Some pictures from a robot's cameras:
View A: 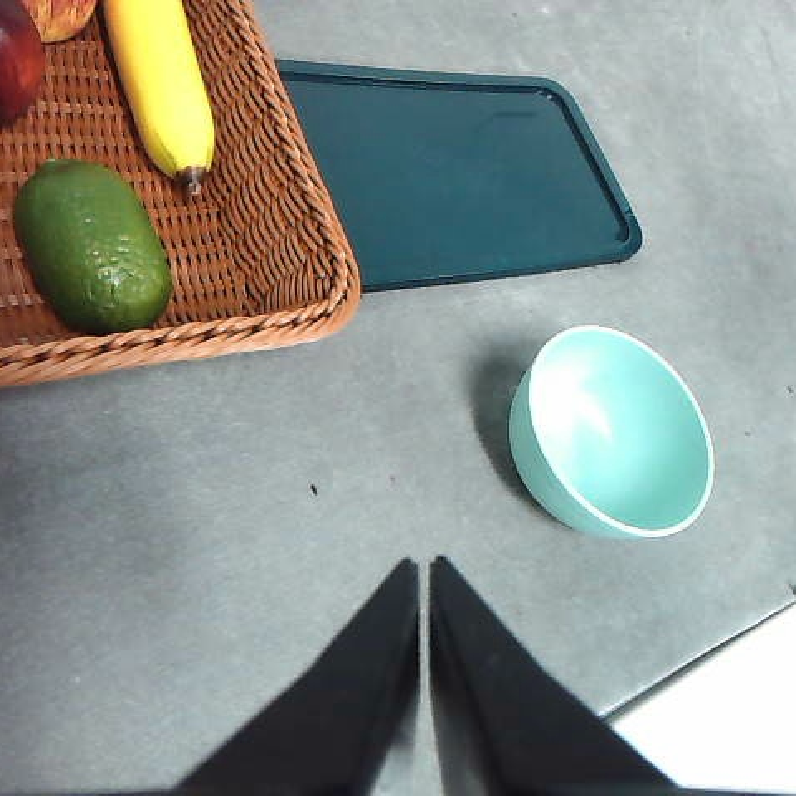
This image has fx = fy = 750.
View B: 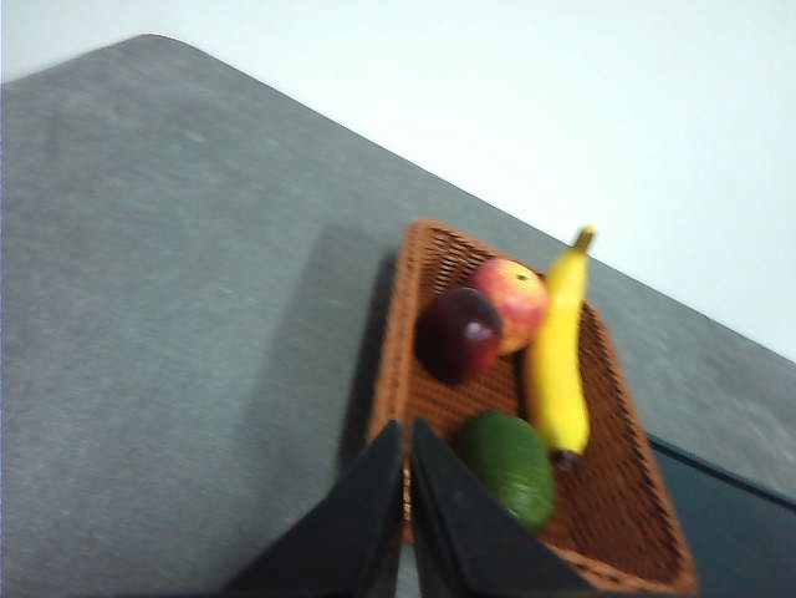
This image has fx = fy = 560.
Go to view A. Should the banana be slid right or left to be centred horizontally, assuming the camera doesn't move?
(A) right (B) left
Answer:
(A) right
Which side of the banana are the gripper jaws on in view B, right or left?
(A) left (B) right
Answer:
(A) left
